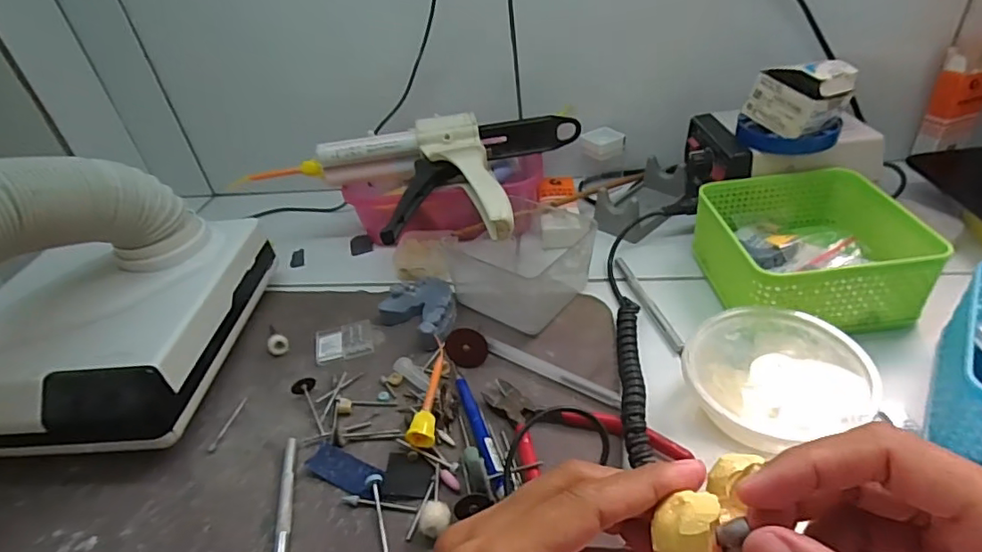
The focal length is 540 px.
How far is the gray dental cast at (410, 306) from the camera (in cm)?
43.8
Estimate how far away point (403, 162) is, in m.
0.455
